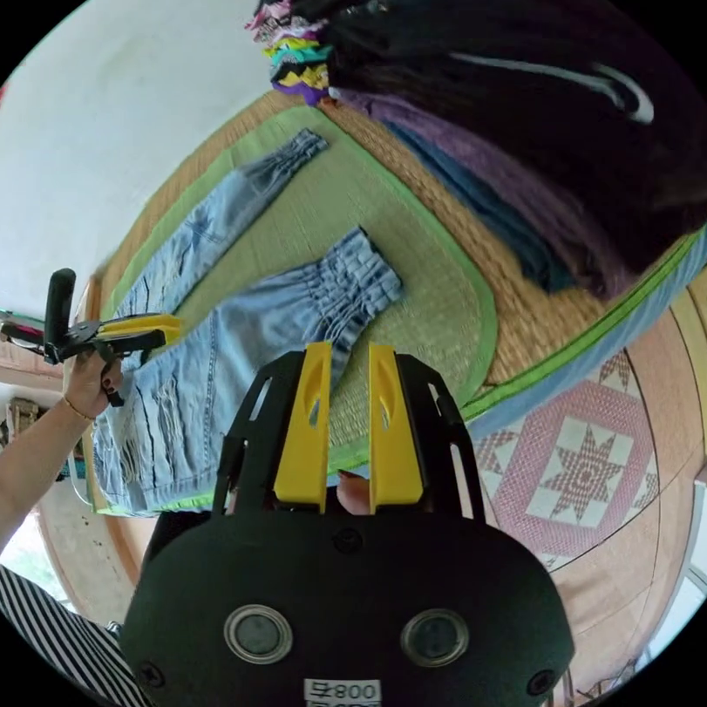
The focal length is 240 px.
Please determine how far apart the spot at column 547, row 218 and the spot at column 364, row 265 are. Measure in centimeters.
20.2 centimeters.

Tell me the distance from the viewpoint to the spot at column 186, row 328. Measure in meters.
0.420 meters.

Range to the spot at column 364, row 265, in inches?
11.0 inches.

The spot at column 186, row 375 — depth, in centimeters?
39.6 centimeters.

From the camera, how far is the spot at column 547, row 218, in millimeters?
159 millimeters.

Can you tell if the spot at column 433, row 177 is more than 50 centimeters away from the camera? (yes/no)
No.

